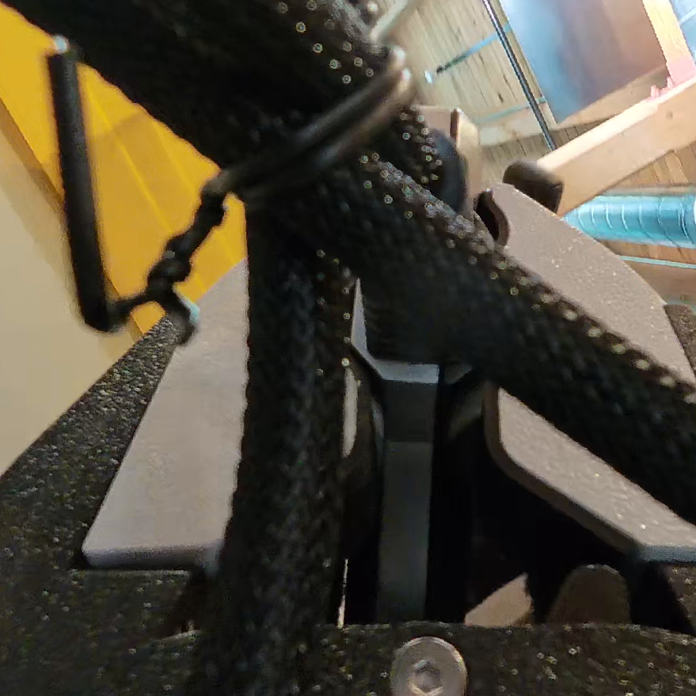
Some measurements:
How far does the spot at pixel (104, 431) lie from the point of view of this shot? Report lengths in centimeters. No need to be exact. Depth: 8 centimeters.
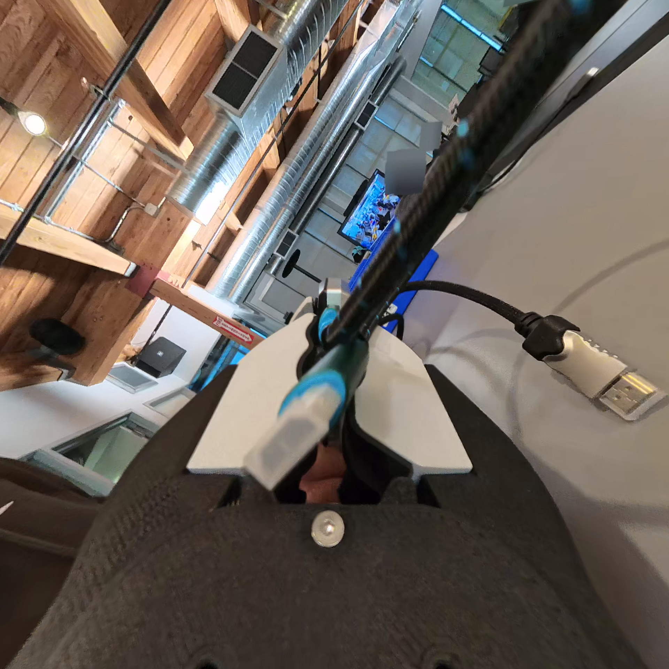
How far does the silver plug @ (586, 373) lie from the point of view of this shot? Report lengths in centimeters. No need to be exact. Depth: 12 centimeters.
